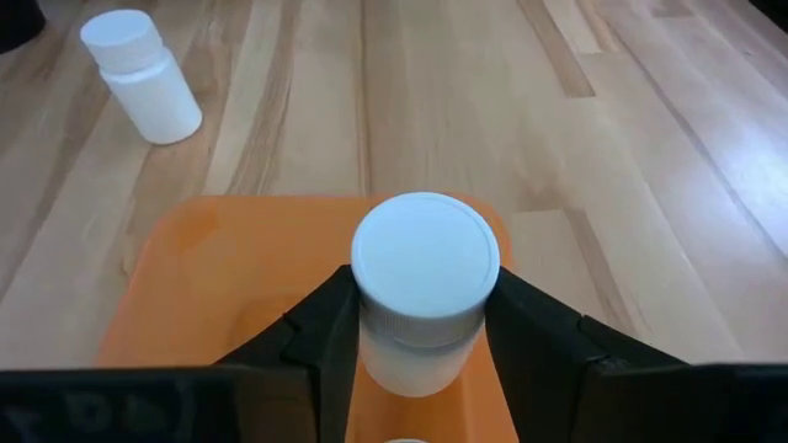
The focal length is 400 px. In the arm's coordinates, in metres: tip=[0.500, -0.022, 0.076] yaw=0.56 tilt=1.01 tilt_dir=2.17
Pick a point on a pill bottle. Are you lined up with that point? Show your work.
Pill bottle: at (424, 289)
Where the gripper would land if lowered straight down: (429, 289)
Gap right in the picture: about -0.002 m
Gap up in the picture: about -0.011 m
Picture right, in the arm's axes = (cos(yaw), sin(yaw)) = (cos(0.56), sin(0.56)) = (0.847, 0.531)
Picture up, in the arm's axes = (-sin(yaw), cos(yaw)) = (-0.531, 0.847)
Move = gap right * picture right + gap up * picture up = -0.002 * (0.847, 0.531) + (-0.011) * (-0.531, 0.847) = (0.004, -0.010) m
Target = tip + move = (0.500, -0.022) + (0.004, -0.010) = (0.504, -0.032) m
Length of the move = sqrt(0.004^2 + (-0.010)^2) = 0.011 m
Lined up (within 0.02 m)? 0.011 < 0.02, so yes
